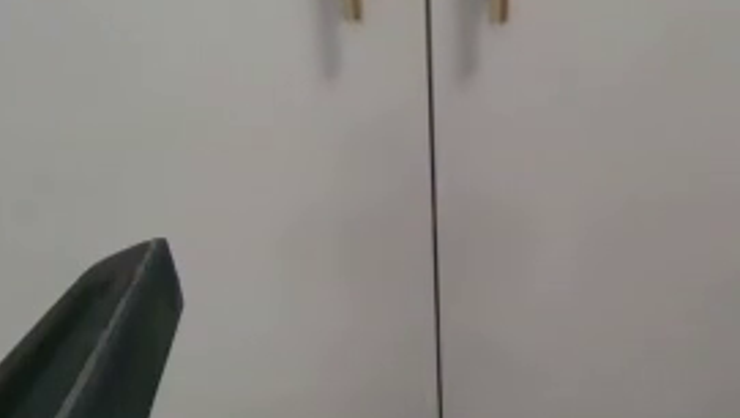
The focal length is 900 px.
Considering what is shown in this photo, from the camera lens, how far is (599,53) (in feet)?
1.765

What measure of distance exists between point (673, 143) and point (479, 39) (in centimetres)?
14.4

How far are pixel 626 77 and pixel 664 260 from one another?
0.469 ft

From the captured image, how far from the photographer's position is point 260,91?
57.3cm

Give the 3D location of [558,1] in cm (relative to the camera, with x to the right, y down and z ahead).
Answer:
(11.1, -12.0, 52.4)

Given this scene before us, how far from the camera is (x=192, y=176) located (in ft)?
2.002

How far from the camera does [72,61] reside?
0.575 metres

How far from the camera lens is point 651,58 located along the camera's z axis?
21.08 inches

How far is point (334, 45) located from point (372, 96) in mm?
40

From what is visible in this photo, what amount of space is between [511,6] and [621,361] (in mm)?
293

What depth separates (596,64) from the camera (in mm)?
541

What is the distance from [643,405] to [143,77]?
1.462ft

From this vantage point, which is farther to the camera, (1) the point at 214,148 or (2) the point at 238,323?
(2) the point at 238,323

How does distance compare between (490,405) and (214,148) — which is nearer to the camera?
(214,148)

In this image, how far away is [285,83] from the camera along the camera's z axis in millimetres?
568

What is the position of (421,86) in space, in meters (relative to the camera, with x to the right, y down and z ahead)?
(0.033, -0.075, 0.560)

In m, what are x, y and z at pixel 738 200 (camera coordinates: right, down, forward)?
(0.248, -0.005, 0.579)

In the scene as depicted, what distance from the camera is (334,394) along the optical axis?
2.318 ft

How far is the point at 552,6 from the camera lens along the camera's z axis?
527 millimetres

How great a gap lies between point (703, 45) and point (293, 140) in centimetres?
26.2
